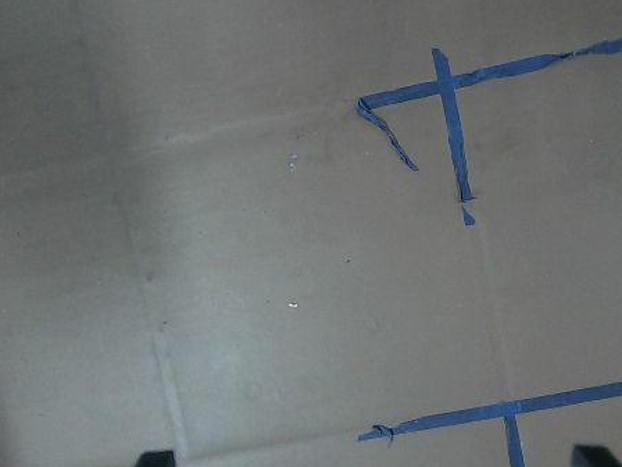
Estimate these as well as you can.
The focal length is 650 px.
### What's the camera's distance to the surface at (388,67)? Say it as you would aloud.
forty-six centimetres

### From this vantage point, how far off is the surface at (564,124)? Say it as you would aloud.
forty-five centimetres

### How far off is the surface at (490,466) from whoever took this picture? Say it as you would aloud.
forty-eight centimetres

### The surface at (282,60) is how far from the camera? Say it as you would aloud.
forty-seven centimetres

